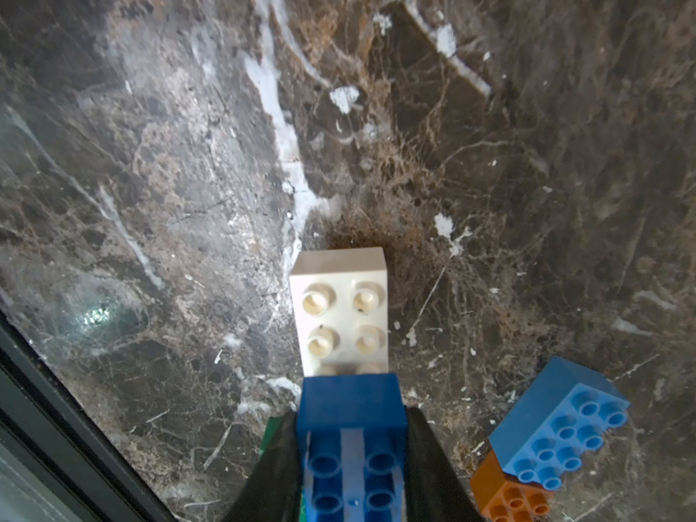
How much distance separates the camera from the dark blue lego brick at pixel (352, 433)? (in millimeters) 84 millimeters.
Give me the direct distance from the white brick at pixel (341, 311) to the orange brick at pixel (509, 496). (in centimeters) 15.6 centimeters.
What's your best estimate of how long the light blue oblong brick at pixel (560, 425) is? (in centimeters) 6.7 centimeters.
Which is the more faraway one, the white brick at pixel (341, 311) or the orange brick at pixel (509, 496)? The orange brick.
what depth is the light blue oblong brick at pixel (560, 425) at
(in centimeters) 14.3 centimeters.
